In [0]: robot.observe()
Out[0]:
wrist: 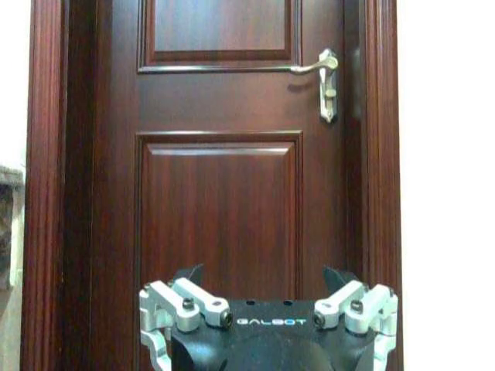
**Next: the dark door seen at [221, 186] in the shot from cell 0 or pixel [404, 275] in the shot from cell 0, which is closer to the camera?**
pixel [404, 275] in the shot from cell 0

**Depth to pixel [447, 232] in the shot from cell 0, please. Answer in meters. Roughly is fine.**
0.54

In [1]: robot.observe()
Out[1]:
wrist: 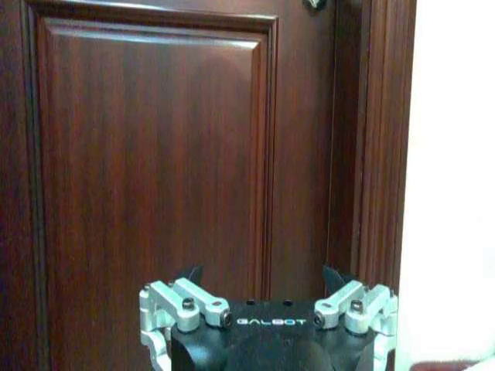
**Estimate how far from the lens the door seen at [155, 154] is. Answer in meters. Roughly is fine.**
0.46

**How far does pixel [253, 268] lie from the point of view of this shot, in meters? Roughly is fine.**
0.50

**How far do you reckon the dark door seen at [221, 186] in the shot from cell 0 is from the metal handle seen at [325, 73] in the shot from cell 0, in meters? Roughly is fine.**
0.35

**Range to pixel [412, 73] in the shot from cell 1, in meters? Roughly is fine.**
0.40

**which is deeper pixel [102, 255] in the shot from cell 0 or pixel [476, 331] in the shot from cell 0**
pixel [102, 255] in the shot from cell 0

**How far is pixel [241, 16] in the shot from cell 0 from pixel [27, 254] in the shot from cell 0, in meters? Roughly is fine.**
0.66

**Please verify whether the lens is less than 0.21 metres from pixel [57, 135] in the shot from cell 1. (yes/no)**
No

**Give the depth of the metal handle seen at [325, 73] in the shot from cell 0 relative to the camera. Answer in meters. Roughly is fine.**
0.64

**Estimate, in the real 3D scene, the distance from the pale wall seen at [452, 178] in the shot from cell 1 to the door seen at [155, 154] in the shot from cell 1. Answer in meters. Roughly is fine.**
0.52

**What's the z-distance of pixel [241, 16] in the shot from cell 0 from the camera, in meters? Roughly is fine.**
0.67

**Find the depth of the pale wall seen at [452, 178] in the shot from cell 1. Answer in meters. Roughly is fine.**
0.42

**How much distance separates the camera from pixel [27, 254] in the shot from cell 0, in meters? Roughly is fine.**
0.54

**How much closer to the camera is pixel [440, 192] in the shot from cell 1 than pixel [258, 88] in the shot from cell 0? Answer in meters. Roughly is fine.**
0.24

